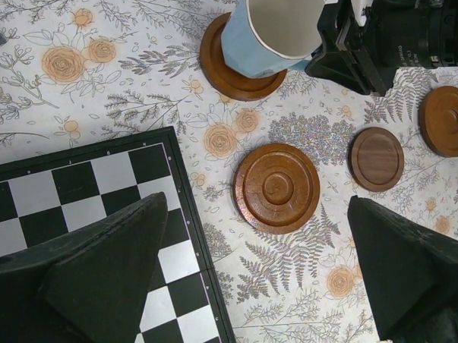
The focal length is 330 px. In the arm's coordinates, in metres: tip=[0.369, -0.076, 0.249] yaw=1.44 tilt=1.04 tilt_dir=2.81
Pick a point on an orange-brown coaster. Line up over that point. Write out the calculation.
Orange-brown coaster: at (276, 176)
Spot straight below the gripper: (197, 206)
Offset right in the picture ~ 0.096 m
Offset up in the picture ~ 0.036 m
Picture right, in the arm's axes = (cos(yaw), sin(yaw)) = (cos(1.44), sin(1.44)) = (0.130, 0.991)
Picture up, in the arm's axes = (-sin(yaw), cos(yaw)) = (-0.991, 0.130)
Move = offset right * picture right + offset up * picture up = 0.096 * (0.130, 0.991) + 0.036 * (-0.991, 0.130) = (-0.023, 0.100) m
New position = tip + move = (0.369, -0.076) + (-0.023, 0.100) = (0.346, 0.024) m
Distance to move = sqrt((-0.023)**2 + 0.100**2) = 0.103 m
Lined up before the move (within 0.02 m)? 0.103 >= 0.02, so no
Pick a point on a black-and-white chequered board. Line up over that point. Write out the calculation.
Black-and-white chequered board: at (16, 202)
Spot straight below the gripper: (197, 206)
Offset right in the picture ~ -0.166 m
Offset up in the picture ~ 0.001 m
Picture right, in the arm's axes = (cos(yaw), sin(yaw)) = (cos(1.44), sin(1.44)) = (0.130, 0.991)
Picture up, in the arm's axes = (-sin(yaw), cos(yaw)) = (-0.991, 0.130)
Move = offset right * picture right + offset up * picture up = -0.166 * (0.130, 0.991) + 0.001 * (-0.991, 0.130) = (-0.023, -0.164) m
New position = tip + move = (0.369, -0.076) + (-0.023, -0.164) = (0.346, -0.240) m
Distance to move = sqrt((-0.023)**2 + (-0.164)**2) = 0.166 m
Lined up before the move (within 0.02 m)? 0.166 >= 0.02, so no
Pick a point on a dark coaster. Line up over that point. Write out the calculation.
Dark coaster: at (376, 157)
Spot straight below the gripper: (197, 206)
Offset right in the picture ~ 0.242 m
Offset up in the picture ~ 0.066 m
Picture right, in the arm's axes = (cos(yaw), sin(yaw)) = (cos(1.44), sin(1.44)) = (0.130, 0.991)
Picture up, in the arm's axes = (-sin(yaw), cos(yaw)) = (-0.991, 0.130)
Move = offset right * picture right + offset up * picture up = 0.242 * (0.130, 0.991) + 0.066 * (-0.991, 0.130) = (-0.034, 0.248) m
New position = tip + move = (0.369, -0.076) + (-0.034, 0.248) = (0.335, 0.172) m
Distance to move = sqrt((-0.034)**2 + 0.248**2) = 0.250 m
Lined up before the move (within 0.02 m)? 0.250 >= 0.02, so no
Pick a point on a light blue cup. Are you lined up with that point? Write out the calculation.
Light blue cup: at (271, 29)
Spot straight below the gripper: (197, 206)
Offset right in the picture ~ 0.062 m
Offset up in the picture ~ 0.179 m
Picture right, in the arm's axes = (cos(yaw), sin(yaw)) = (cos(1.44), sin(1.44)) = (0.130, 0.991)
Picture up, in the arm's axes = (-sin(yaw), cos(yaw)) = (-0.991, 0.130)
Move = offset right * picture right + offset up * picture up = 0.062 * (0.130, 0.991) + 0.179 * (-0.991, 0.130) = (-0.169, 0.085) m
New position = tip + move = (0.369, -0.076) + (-0.169, 0.085) = (0.200, 0.009) m
Distance to move = sqrt((-0.169)**2 + 0.085**2) = 0.189 m
Lined up (within 0.02 m)? 0.189 >= 0.02, so no
